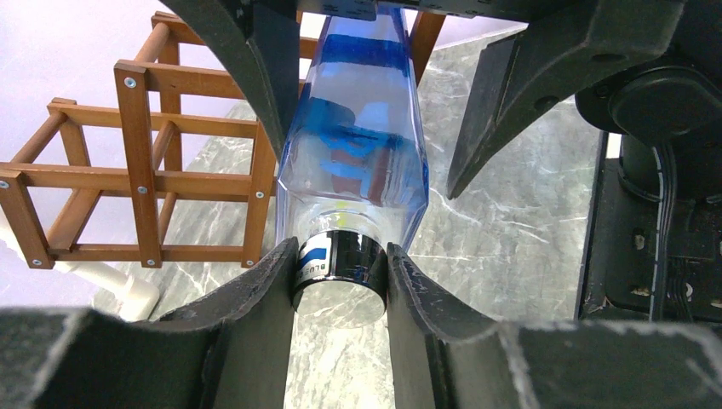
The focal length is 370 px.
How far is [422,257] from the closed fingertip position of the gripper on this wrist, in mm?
183

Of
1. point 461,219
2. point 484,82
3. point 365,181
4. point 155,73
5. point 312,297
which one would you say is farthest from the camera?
point 461,219

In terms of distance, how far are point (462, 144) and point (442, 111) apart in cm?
25.2

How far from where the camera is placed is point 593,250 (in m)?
0.248

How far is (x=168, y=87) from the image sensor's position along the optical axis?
11.09 inches

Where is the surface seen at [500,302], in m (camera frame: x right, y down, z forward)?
(0.101, 0.068, 0.263)

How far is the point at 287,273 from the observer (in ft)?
0.382

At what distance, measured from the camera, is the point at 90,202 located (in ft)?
1.375

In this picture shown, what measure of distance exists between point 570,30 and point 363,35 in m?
0.113

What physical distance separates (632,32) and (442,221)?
248 mm

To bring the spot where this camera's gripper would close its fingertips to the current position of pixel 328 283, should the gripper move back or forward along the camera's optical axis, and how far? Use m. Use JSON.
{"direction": "back", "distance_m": 0.029}

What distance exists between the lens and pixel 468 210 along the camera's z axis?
0.322 metres

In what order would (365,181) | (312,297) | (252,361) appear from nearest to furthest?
(252,361)
(312,297)
(365,181)

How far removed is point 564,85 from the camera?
11.8 centimetres

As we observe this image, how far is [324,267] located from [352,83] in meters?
0.091

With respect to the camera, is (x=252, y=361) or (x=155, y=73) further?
(x=155, y=73)

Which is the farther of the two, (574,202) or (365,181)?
(574,202)

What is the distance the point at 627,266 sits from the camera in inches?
8.93

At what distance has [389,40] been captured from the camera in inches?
7.54

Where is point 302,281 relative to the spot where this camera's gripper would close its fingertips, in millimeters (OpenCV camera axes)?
(-13, 7, -27)

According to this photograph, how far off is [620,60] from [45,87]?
2.502ft

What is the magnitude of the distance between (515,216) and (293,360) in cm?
22.8

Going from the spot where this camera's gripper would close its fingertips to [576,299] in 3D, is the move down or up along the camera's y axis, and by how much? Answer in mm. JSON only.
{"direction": "down", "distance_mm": 43}

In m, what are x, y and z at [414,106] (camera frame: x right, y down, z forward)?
(0.026, -0.048, 0.175)

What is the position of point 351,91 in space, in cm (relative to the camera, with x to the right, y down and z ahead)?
(-0.4, -5.2, 16.7)

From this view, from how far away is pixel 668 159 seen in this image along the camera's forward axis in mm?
186

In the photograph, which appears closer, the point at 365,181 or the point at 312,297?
the point at 312,297
